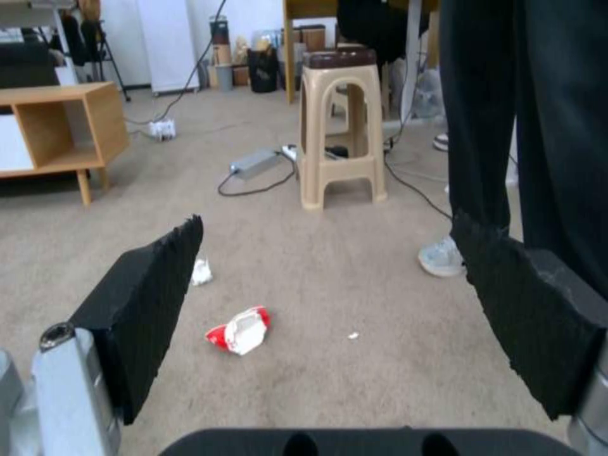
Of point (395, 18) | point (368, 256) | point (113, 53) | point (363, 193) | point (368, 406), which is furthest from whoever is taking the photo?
point (113, 53)

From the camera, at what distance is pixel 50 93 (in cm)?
139.3

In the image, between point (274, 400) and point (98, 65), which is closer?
point (274, 400)

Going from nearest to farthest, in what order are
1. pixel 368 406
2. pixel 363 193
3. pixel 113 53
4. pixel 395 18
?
pixel 368 406
pixel 363 193
pixel 395 18
pixel 113 53

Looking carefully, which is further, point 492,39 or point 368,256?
point 368,256

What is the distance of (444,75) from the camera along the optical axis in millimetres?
788

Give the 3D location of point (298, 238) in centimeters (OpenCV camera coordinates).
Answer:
(-1.4, 3.2, 116.9)

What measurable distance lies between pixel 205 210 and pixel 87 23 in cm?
263.9

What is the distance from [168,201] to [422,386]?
1265mm

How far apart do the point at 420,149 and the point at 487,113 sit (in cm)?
108.8

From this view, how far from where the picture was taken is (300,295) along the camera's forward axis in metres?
0.931

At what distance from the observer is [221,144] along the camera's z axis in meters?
2.136

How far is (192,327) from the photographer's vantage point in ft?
2.792

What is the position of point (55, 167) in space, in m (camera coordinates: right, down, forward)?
(-1.132, -0.205, 1.409)

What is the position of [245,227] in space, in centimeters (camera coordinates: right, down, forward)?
(-23.0, 0.1, 124.6)

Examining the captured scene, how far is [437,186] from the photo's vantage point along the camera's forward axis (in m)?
1.439

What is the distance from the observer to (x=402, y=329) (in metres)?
0.809

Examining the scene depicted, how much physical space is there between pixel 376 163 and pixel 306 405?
85.4 centimetres

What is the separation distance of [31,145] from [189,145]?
893 millimetres

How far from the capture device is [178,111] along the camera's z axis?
3049 mm

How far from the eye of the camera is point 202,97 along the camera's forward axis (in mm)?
3521

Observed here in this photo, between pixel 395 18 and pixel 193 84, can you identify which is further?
pixel 193 84

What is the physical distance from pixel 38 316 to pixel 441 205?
145.2cm
